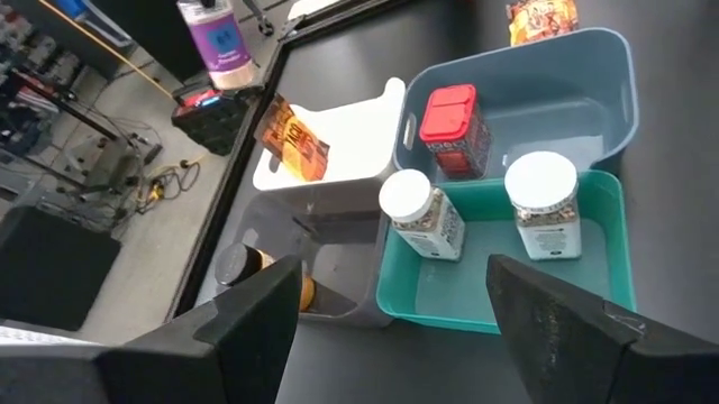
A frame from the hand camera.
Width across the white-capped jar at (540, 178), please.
4.2 centimeters
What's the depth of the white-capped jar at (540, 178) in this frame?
25.2 centimeters
